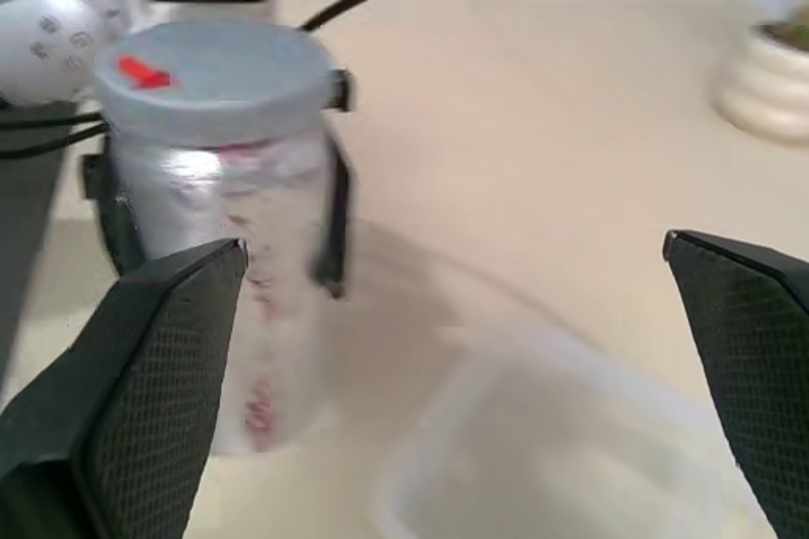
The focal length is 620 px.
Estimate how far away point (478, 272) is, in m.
0.357
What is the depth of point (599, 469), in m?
0.262
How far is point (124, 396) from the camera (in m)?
0.061
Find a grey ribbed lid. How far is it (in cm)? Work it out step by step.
Location: (209, 82)
Endpoints: (95, 84), (332, 84)
Size in the image = 332 - 95 = 237 px
Physical size: about 5.1 cm
Distance from the camera = focal length * physical size / size in the image = 620 * 5.1 / 237 = 13.3 cm
